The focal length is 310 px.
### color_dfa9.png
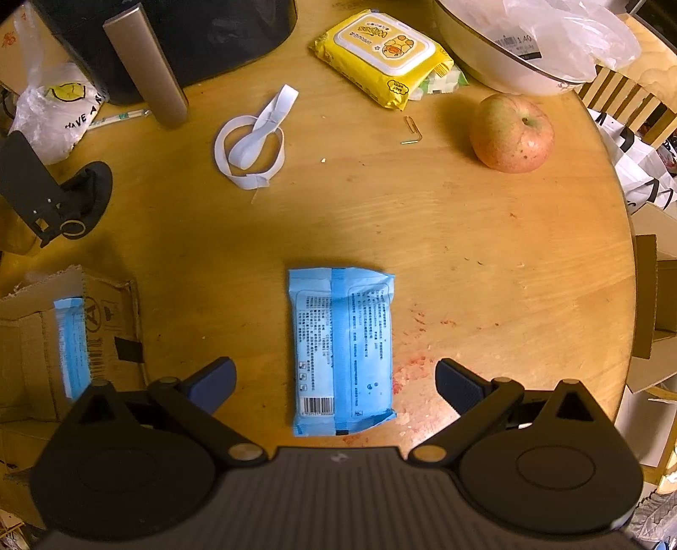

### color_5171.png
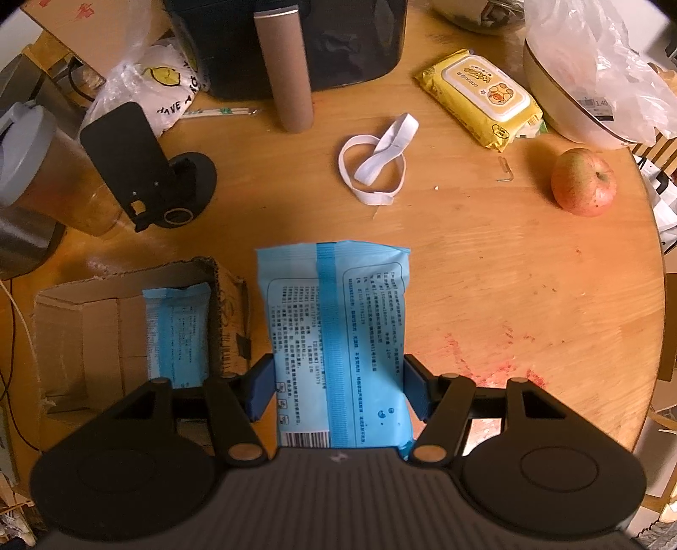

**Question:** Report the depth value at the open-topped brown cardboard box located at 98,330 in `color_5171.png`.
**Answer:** Its depth is about 27.5 cm.

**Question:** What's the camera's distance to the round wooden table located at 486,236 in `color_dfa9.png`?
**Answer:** Around 25.5 cm.

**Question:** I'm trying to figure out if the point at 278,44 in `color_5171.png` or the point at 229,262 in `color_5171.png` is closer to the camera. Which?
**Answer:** The point at 278,44 in `color_5171.png` is the nearer one.

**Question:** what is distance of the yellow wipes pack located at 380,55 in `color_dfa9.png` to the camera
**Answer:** Depth: 23.3 cm.

